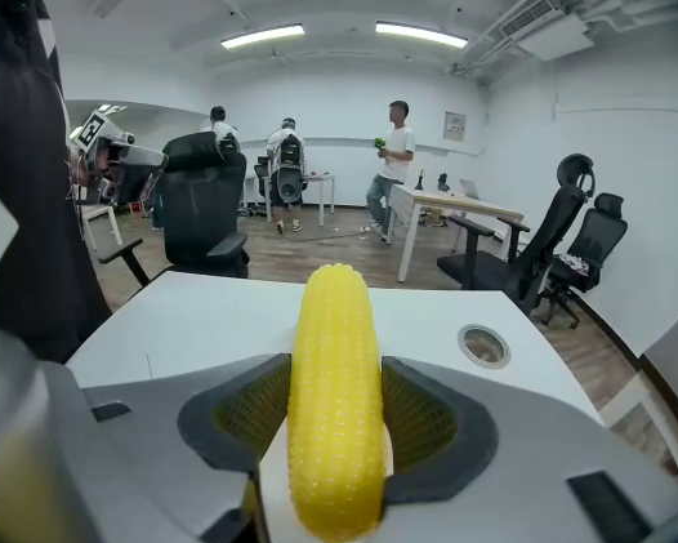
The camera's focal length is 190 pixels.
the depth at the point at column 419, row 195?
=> approx. 1.35 metres
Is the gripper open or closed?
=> The gripper is closed around an object.
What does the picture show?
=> A gripper holds a yellow corn cob over a white table in a room with office chairs, desks and a few people in the background.
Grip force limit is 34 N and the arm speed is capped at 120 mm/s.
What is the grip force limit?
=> The grip force limit is 34 N.
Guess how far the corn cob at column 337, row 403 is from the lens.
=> approx. 0.09 metres
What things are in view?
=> In view are a yellow corn cob, gripper jaws, a white table, black office chairs, desks, people and ceiling lights.
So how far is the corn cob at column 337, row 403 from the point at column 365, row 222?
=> approx. 3.30 metres
